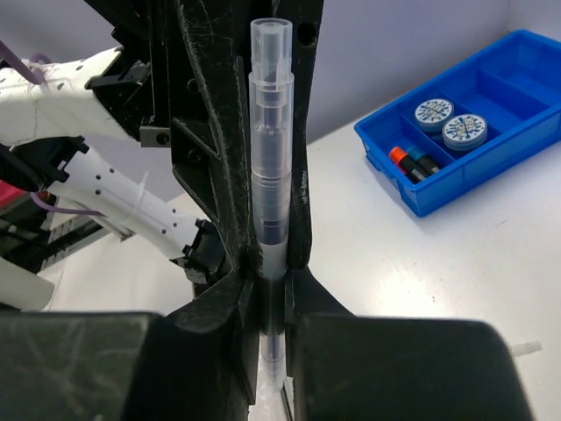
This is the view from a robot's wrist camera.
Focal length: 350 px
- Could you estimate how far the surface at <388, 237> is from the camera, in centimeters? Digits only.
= 56.4
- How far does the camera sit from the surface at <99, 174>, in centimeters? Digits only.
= 43.7
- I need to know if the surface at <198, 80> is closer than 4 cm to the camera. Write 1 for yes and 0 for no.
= 0
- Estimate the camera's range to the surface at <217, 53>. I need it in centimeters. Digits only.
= 10.9
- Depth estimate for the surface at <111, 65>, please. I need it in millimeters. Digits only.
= 266
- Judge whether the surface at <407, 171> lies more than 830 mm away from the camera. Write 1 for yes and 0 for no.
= 0
